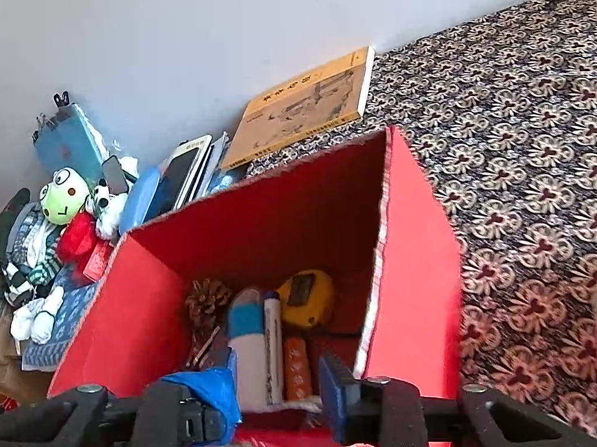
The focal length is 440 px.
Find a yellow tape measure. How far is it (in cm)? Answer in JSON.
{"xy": [307, 297], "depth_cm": 36.8}
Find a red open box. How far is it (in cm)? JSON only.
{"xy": [416, 280], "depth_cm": 22.9}
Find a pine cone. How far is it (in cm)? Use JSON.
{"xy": [206, 300], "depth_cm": 42.7}
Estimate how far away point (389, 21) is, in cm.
57.8
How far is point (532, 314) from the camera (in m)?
0.26
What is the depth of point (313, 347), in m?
0.35
